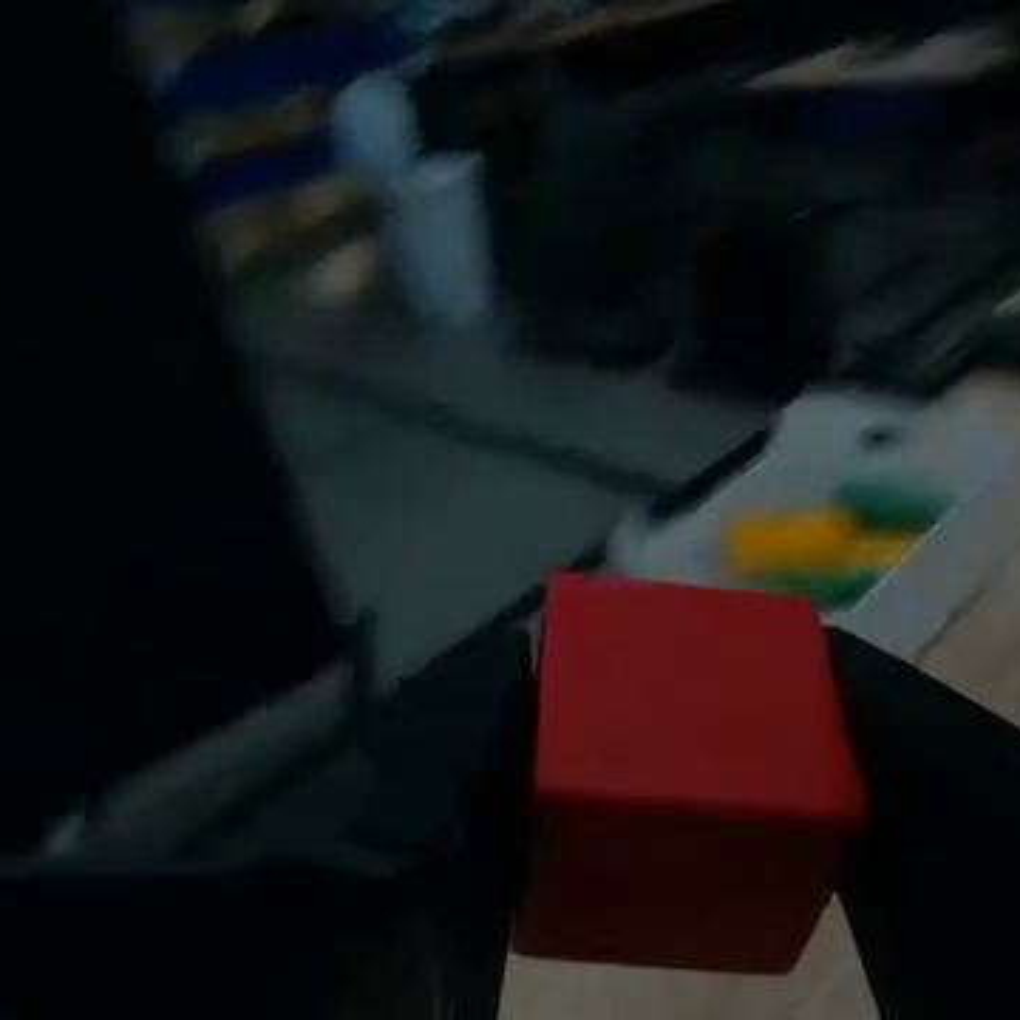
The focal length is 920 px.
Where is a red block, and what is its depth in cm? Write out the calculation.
Position in the image: (687, 766)
Edges: (534, 764), (862, 792)
Span in the image = sqrt((862 - 534)^2 + (792 - 764)^2) = 329 px
Real span: about 3.0 cm
Depth = focal length * real span / span in the image = 920 * 3.0 / 329 = 8.4 cm
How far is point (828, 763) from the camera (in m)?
0.083
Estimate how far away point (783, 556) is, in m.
0.492
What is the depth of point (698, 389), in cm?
291.8
